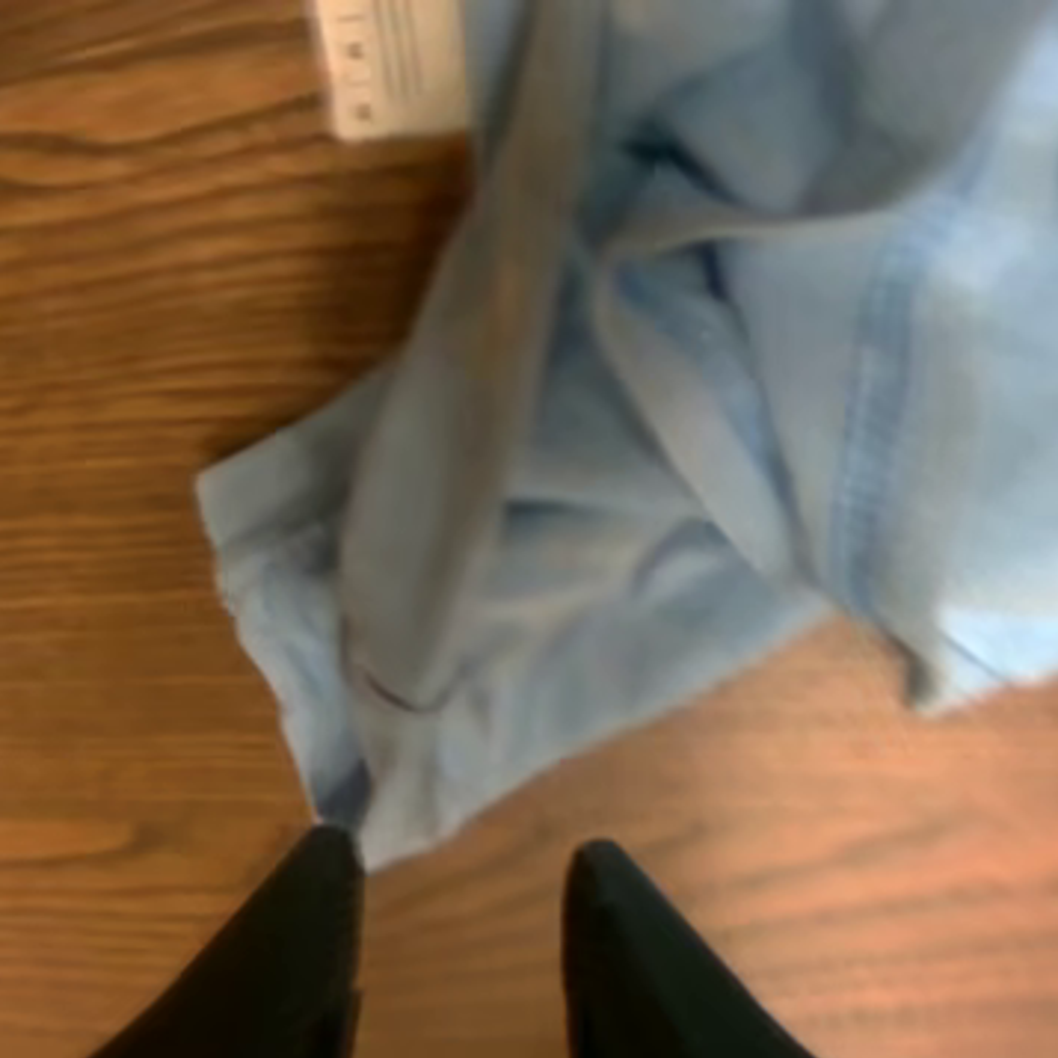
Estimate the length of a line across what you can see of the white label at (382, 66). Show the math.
Actual size: about 2.2 cm
Endpoints: (323, 72), (464, 60)
Size in pixels = sqrt((464 - 323)^2 + (72 - 60)^2) = 142 px
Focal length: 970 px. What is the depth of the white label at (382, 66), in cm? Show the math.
Distance = focal length * actual size / size in pixels = 970 * 2.2 / 142 = 15.0 cm
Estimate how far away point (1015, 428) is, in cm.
14.8
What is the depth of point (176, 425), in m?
0.183
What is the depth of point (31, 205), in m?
0.169
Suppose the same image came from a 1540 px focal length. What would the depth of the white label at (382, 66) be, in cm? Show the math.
Distance = focal length * actual size / size in pixels = 1540 * 2.2 / 142 = 23.9 cm
